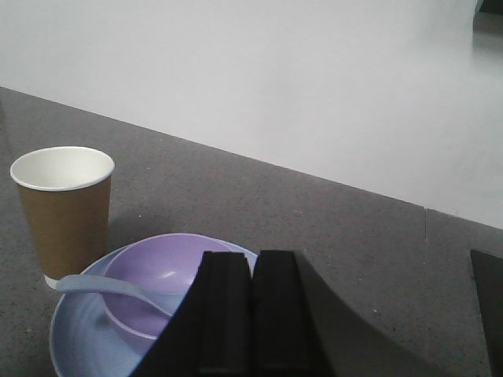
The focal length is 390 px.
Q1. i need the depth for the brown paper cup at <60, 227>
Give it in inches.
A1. About 14.2 in

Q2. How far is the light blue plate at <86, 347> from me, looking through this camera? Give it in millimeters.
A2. About 336 mm

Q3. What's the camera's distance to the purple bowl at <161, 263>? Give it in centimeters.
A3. About 40.3 cm

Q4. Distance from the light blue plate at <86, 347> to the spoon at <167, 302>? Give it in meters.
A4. About 0.074 m

